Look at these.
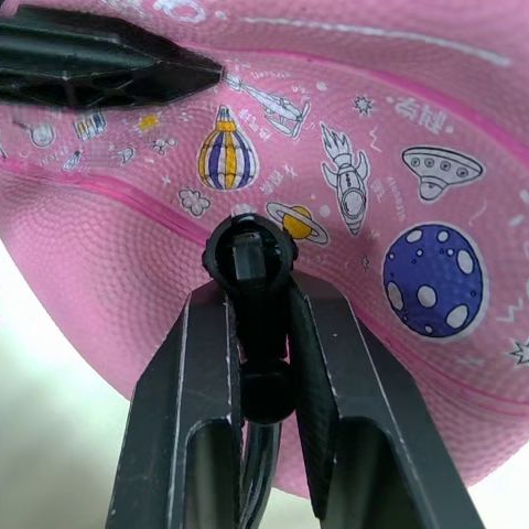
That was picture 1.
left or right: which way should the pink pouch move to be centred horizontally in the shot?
left
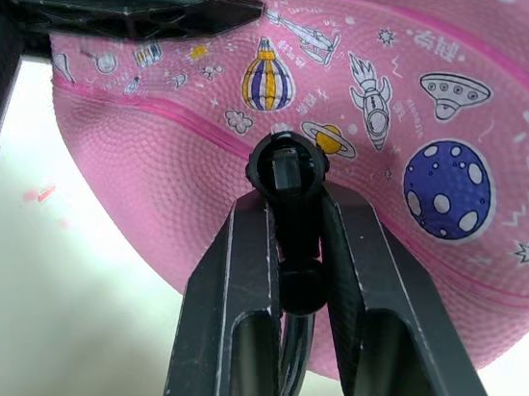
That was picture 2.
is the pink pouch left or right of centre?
right
